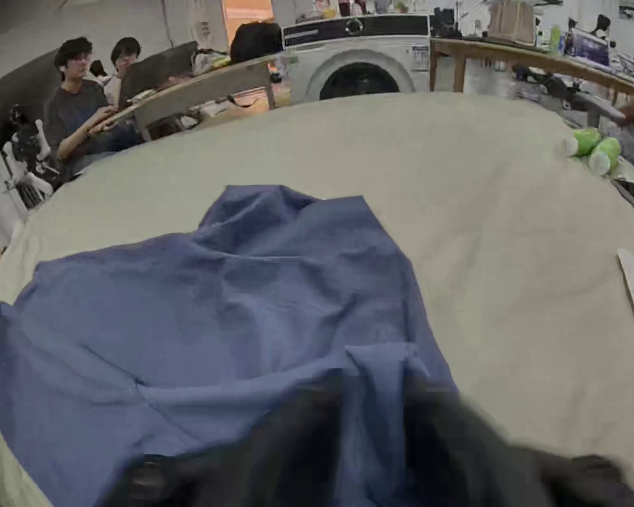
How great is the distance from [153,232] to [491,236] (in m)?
0.403

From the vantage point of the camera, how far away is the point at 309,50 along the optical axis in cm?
88.2

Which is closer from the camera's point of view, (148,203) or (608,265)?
(608,265)

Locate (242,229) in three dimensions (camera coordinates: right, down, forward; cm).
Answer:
(-6.8, -2.1, 23.9)

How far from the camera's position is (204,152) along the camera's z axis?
555 millimetres

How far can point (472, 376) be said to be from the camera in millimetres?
132

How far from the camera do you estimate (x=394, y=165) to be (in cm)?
33.5

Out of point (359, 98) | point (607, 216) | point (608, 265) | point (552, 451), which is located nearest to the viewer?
point (552, 451)

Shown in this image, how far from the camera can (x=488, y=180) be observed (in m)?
0.275

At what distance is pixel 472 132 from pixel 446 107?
0.199m

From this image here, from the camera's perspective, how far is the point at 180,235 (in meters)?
0.251

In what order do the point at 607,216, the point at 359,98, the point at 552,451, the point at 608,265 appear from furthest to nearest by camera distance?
the point at 359,98, the point at 607,216, the point at 608,265, the point at 552,451

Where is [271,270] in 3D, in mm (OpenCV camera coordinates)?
(-36, 13, 212)

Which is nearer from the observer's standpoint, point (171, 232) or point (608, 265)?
point (608, 265)

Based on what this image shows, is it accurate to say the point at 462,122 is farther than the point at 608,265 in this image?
Yes

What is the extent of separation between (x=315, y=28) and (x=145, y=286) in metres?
1.078

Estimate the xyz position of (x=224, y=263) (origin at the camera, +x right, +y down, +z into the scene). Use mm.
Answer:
(-78, 8, 220)

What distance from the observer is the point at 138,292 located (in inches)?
9.35

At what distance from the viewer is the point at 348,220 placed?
236 millimetres

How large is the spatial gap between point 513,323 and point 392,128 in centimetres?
41.1

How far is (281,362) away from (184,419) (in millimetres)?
69

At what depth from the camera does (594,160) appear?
259 mm

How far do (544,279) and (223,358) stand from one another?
9.82 inches
